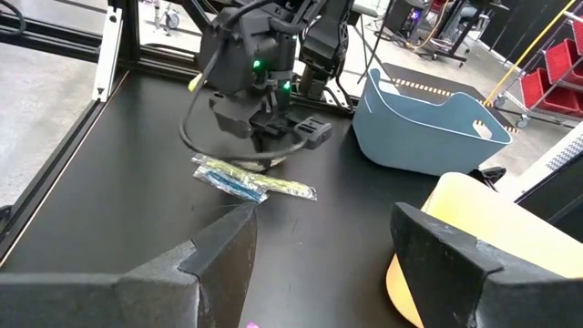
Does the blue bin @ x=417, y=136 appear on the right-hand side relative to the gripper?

Yes.

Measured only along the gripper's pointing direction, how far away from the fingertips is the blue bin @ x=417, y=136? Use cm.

39.2 centimeters.

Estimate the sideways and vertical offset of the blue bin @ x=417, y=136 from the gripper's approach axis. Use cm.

Right: 19.4 centimeters, down: 7.3 centimeters.

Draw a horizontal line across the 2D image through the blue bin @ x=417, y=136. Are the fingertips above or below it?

Below.

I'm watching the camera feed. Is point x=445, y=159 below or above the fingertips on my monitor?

Above.

